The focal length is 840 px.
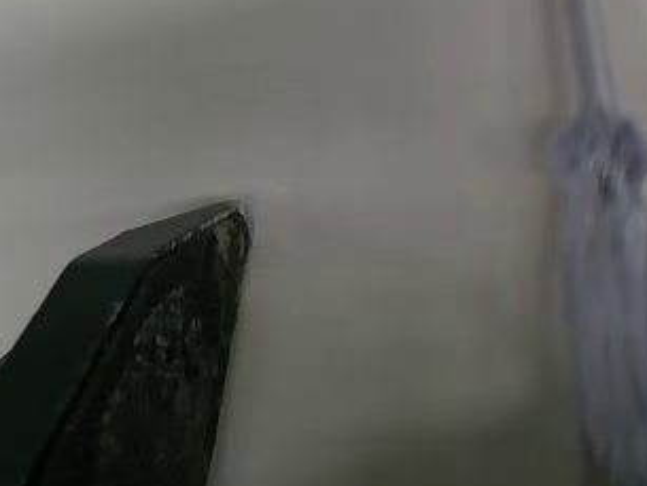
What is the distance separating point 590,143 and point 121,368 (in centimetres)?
6.8

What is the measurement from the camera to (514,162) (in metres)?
0.11

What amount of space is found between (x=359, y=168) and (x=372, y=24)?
2.3cm

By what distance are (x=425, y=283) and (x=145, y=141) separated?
0.144 ft

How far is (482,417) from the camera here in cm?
10.1

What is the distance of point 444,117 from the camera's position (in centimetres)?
11.4

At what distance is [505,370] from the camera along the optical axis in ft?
0.34

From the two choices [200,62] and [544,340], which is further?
[200,62]

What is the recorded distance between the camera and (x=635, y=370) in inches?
3.86

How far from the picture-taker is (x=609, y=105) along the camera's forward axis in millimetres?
111

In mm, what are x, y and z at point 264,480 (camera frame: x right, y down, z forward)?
(-6, 27, 103)

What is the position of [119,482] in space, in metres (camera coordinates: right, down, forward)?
(-0.015, 0.019, 0.071)

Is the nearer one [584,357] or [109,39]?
[584,357]

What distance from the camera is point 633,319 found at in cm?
10.0

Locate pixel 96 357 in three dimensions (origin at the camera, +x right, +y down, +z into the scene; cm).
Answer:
(-1.7, 0.9, 6.9)

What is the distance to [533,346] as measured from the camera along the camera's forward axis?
0.336ft

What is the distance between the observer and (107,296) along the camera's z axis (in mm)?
75

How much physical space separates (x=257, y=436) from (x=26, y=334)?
1.55 inches

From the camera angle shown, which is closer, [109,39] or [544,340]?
[544,340]

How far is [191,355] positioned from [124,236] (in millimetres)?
15
